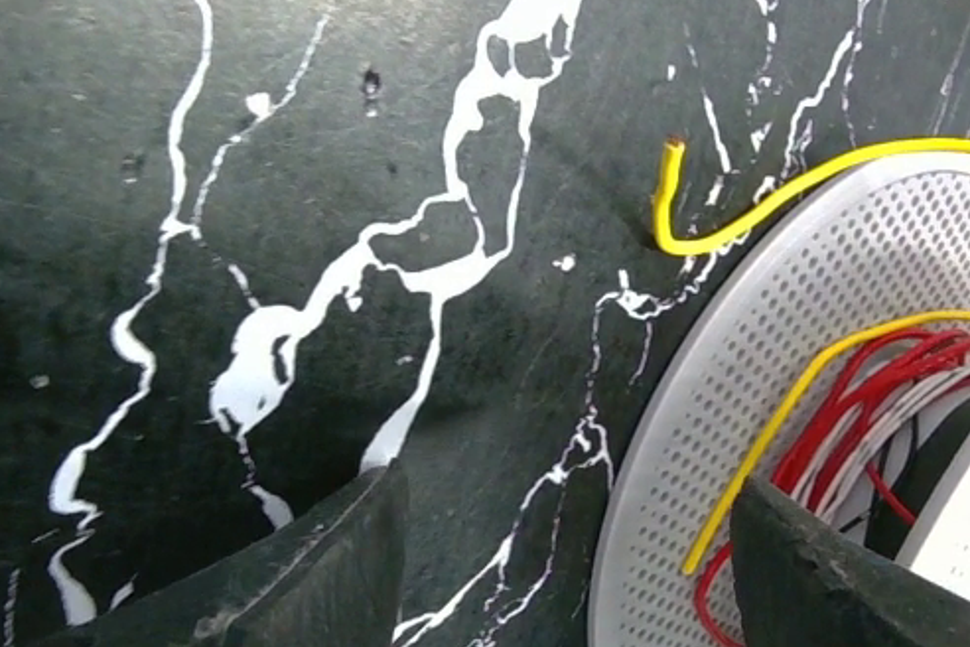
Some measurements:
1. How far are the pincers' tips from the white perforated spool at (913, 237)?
~5.1 in.
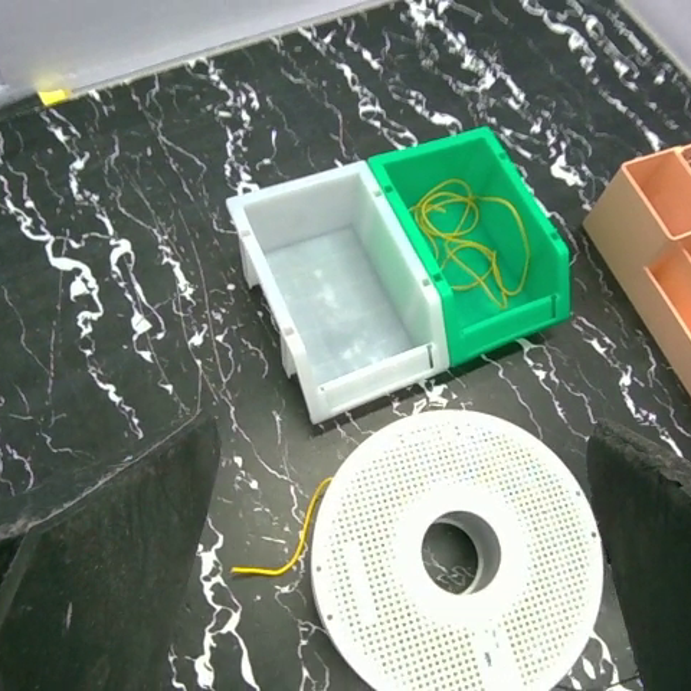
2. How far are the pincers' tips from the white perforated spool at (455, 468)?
~11.8 in.
